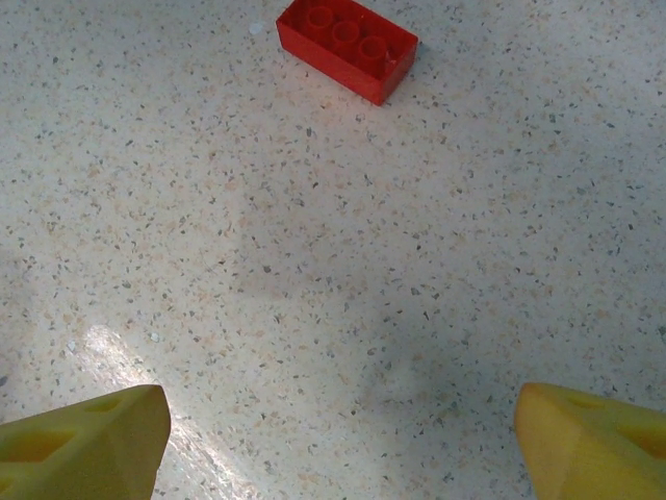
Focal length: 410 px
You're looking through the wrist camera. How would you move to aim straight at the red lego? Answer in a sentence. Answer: Correction is 0.4 cm right and 7.8 cm up.
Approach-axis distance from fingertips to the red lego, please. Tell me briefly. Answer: Approx. 16.3 cm.
